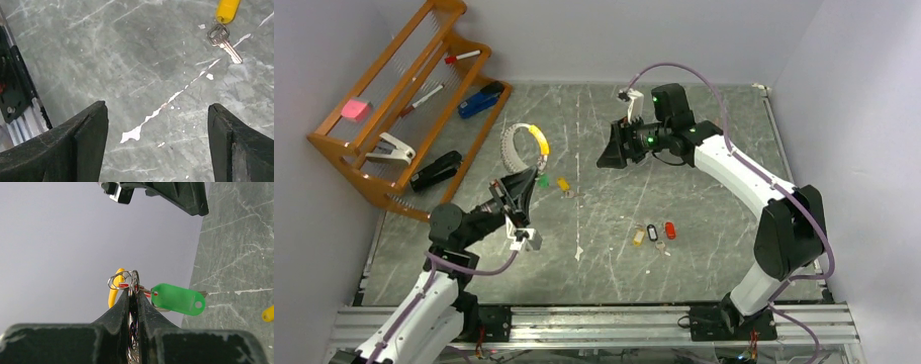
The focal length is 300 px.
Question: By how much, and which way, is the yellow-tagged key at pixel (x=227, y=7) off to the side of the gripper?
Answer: Right 7 centimeters

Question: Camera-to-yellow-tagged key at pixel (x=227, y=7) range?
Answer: 33 centimeters

